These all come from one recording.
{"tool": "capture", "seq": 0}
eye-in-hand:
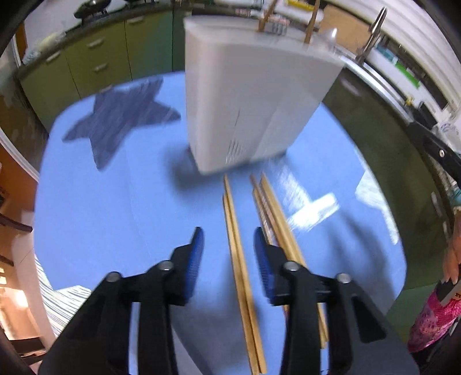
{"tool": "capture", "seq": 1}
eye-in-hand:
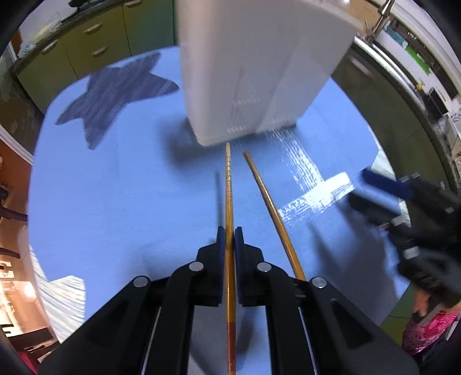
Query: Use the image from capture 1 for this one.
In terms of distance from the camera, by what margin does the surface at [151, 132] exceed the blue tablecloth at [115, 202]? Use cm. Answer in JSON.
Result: {"value_cm": 3.1}
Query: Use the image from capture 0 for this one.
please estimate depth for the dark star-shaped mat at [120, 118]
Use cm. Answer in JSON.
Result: {"value_cm": 23.4}
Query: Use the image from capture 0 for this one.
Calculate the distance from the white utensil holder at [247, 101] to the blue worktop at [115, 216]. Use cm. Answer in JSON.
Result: {"value_cm": 18.1}
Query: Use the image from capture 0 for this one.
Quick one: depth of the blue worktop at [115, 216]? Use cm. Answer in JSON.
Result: {"value_cm": 17.0}
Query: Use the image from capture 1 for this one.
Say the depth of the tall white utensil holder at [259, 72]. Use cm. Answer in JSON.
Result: {"value_cm": 10.6}
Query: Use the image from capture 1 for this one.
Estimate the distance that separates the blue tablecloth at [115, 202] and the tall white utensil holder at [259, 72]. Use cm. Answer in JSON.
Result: {"value_cm": 17.3}
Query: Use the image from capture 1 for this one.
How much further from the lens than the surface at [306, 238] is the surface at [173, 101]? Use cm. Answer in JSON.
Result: {"value_cm": 3.7}
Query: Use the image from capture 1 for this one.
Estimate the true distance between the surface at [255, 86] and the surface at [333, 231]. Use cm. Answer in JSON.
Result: {"value_cm": 16.8}
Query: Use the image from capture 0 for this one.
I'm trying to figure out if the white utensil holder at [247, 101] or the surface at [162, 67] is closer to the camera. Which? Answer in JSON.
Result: {"value": "white utensil holder at [247, 101]"}
